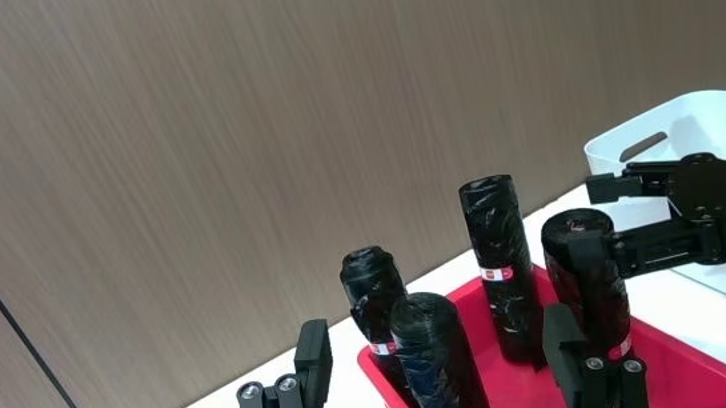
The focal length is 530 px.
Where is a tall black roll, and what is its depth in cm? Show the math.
Location: (434, 354)
Edges: (408, 381), (473, 357)
Size in pixels = sqrt((473 - 408)^2 + (381 - 357)^2) = 69 px
Actual size: about 4.1 cm
Depth = focal length * actual size / size in pixels = 530 * 4.1 / 69 = 31.5 cm
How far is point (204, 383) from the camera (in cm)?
55.2
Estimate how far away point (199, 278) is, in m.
0.530
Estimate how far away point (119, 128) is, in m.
0.474
